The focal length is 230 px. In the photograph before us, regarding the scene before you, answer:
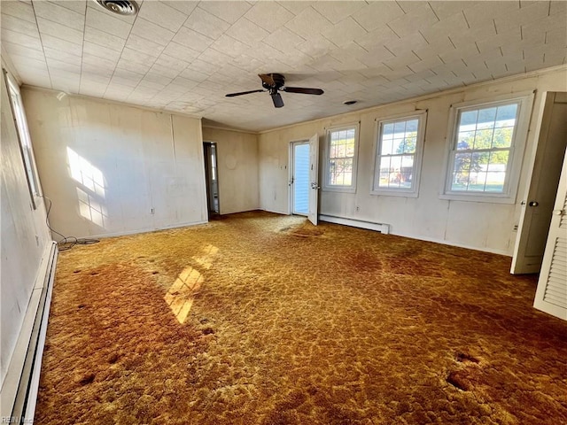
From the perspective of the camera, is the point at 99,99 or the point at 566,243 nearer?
the point at 566,243

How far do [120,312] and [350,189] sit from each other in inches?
179

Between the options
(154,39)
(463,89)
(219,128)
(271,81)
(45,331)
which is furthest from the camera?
(219,128)

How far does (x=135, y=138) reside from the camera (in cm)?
449

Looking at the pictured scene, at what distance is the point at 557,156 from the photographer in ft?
8.26

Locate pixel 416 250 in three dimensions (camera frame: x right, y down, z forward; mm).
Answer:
(2117, 598, 3643)

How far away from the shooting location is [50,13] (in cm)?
185

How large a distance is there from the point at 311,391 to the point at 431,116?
14.2 feet

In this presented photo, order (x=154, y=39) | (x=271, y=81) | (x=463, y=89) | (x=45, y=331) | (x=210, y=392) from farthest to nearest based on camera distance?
(x=463, y=89) → (x=271, y=81) → (x=154, y=39) → (x=45, y=331) → (x=210, y=392)

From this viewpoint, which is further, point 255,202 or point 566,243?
point 255,202

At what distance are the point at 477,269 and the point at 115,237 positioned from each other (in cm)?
582

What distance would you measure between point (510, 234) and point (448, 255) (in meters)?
0.88

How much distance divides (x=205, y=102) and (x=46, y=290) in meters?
3.46

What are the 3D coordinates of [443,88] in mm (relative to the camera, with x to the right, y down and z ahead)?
(2441, -1900, 3502)

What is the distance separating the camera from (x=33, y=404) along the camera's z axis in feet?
3.92

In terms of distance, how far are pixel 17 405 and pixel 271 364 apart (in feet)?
4.16

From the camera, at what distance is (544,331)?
1798 millimetres

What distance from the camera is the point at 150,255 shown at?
3.44 m

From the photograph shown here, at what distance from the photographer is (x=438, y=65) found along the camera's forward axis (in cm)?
277

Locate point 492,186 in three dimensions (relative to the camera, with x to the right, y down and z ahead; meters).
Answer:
(3.09, -0.39, 3.40)

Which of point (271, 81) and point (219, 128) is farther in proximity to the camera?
point (219, 128)

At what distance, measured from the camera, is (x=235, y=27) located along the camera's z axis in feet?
6.59

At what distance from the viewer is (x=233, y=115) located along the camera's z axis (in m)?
5.09
